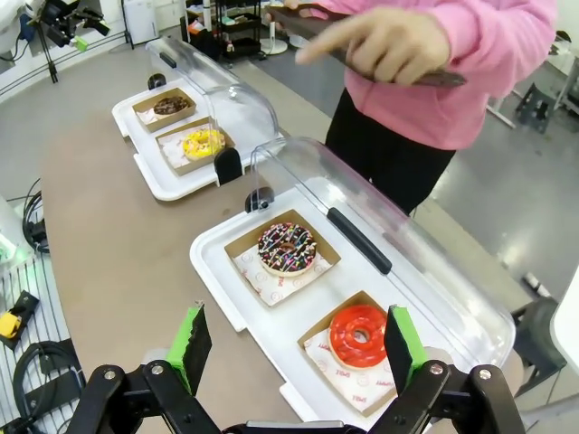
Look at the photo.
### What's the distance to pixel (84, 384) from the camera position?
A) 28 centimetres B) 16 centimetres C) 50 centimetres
C

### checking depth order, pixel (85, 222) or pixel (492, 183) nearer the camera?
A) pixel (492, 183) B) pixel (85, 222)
B

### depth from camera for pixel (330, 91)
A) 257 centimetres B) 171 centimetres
A

